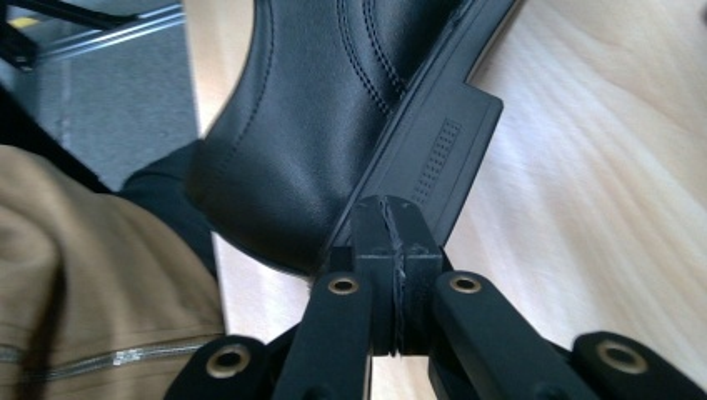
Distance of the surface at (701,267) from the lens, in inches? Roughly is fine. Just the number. 7
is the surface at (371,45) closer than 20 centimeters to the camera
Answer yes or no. yes
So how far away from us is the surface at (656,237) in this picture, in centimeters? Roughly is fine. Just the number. 17
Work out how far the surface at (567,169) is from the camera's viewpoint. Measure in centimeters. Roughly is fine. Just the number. 19
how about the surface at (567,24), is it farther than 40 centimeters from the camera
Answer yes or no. no
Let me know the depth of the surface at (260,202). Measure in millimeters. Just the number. 130
